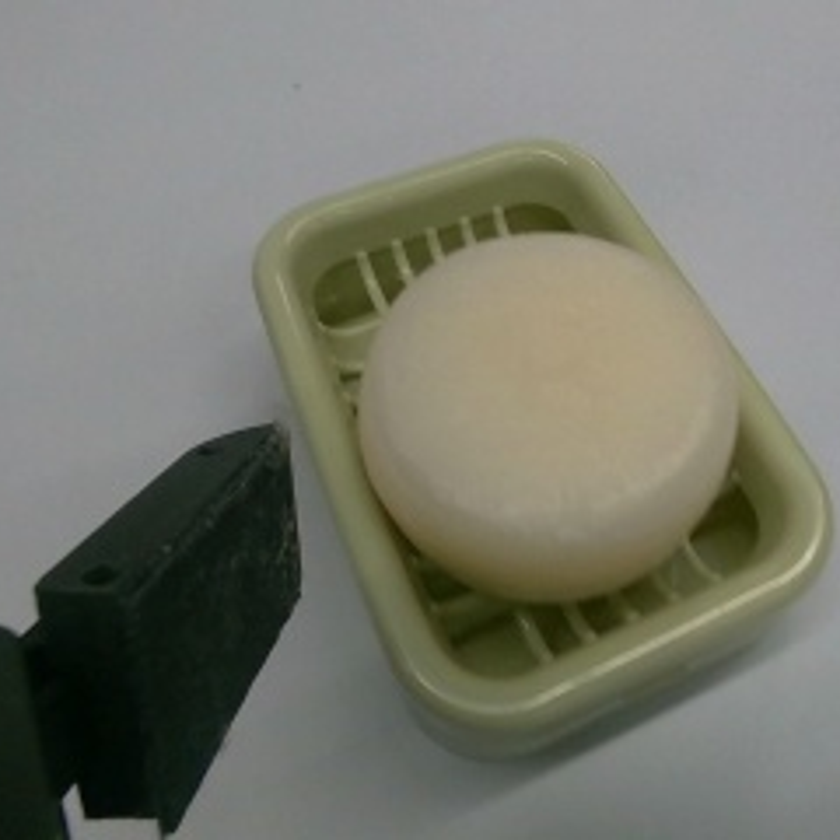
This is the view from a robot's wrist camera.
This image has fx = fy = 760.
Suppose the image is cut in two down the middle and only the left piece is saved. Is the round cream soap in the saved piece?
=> no
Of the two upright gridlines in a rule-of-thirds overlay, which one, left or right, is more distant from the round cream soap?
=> left
